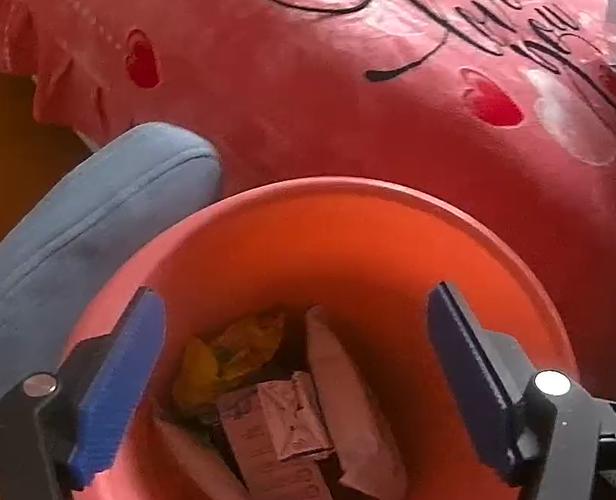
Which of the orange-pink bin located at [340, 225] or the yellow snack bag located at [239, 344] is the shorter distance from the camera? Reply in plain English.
The nearer to the camera, of the orange-pink bin located at [340, 225] and the yellow snack bag located at [239, 344], is the orange-pink bin.
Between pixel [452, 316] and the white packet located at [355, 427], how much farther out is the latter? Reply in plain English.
How much farther the white packet located at [355, 427] is than pixel [452, 316] from the camera: 14.7 cm.
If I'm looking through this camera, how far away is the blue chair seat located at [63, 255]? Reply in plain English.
Measured from the camera, the blue chair seat located at [63, 255] is 19.4 cm away.
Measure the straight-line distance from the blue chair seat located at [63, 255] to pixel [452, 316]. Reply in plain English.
The segment joining the blue chair seat located at [63, 255] and pixel [452, 316] has a length of 17.4 cm.
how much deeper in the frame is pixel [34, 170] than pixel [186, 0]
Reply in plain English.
The offset in depth of pixel [34, 170] relative to pixel [186, 0] is 38.2 cm.
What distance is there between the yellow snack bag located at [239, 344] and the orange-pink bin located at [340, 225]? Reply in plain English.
Measured in 3D, the distance from the yellow snack bag located at [239, 344] to the orange-pink bin located at [340, 225] is 12.2 cm.
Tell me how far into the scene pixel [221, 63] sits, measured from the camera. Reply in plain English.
Measured from the camera, pixel [221, 63] is 32.3 cm away.
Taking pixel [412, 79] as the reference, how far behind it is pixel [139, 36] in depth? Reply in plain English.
Compared with pixel [412, 79], pixel [139, 36] is farther from the lens by 6.0 cm.
